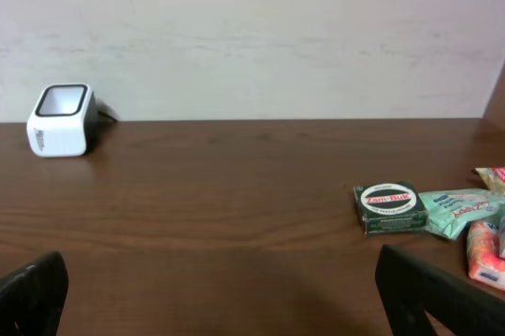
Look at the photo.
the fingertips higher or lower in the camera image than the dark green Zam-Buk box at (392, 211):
lower
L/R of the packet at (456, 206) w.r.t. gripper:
right
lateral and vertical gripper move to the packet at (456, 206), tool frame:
27.0 centimetres right, 11.1 centimetres down
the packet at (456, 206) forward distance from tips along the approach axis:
21.9 centimetres
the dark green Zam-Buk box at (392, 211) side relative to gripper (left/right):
right
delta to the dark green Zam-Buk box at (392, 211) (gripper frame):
19.3 centimetres right, 11.2 centimetres down, 21.1 centimetres forward
